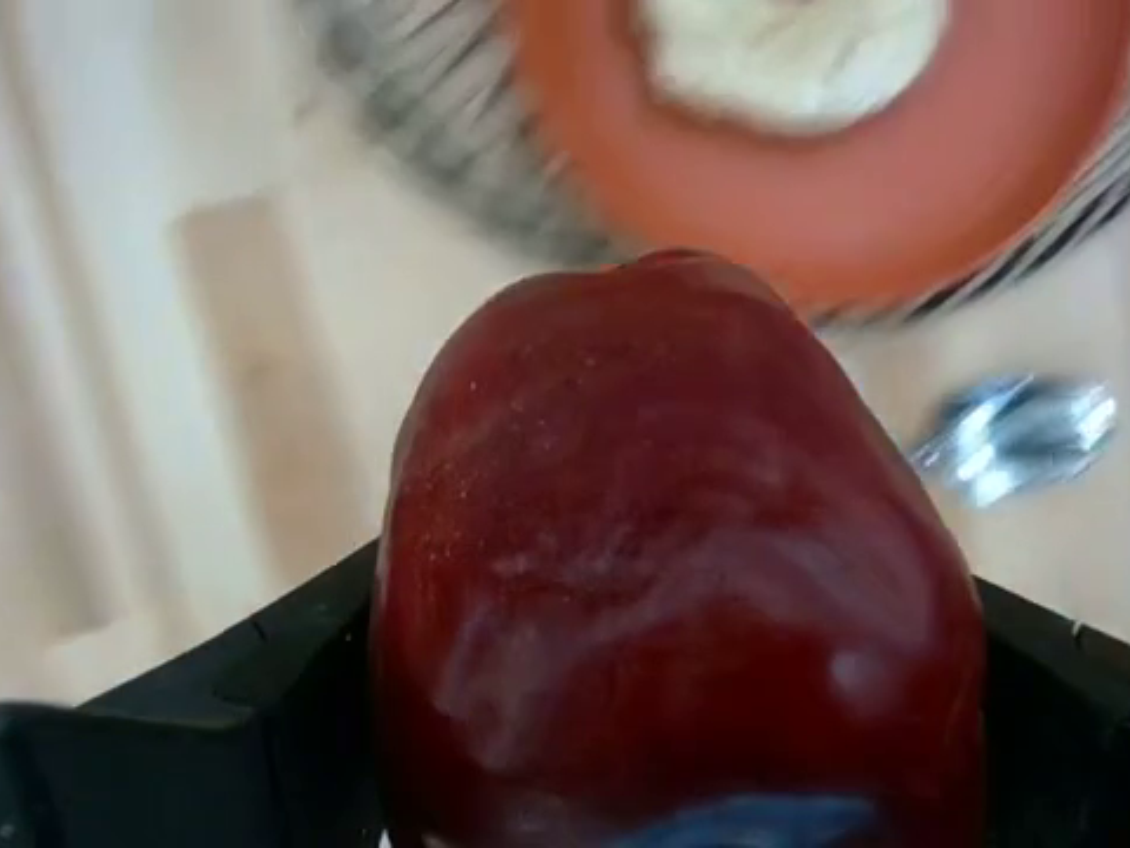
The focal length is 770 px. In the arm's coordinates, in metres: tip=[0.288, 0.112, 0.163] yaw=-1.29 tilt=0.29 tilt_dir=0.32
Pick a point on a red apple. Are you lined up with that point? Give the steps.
Red apple: pixel (681, 542)
Spot straight below the gripper: (644, 557)
Gap right in the image ≈ -0.001 m
Gap up in the image ≈ 0.012 m
Image right, in the arm's axes = (cos(yaw), sin(yaw)) = (cos(-1.29), sin(-1.29)) = (0.277, -0.961)
Image up, in the arm's axes = (-sin(yaw), cos(yaw)) = (0.961, 0.277)
Move = gap right × image right + gap up × image up = -0.001 × (0.277, -0.961) + 0.012 × (0.961, 0.277) = (0.011, 0.004) m
Target = tip + move = (0.288, 0.112) + (0.011, 0.004) = (0.299, 0.116) m
Distance to move = √(0.011² + 0.004²) = 0.012 m
Lined up (within 0.02 m)? 0.012 < 0.02, so yes
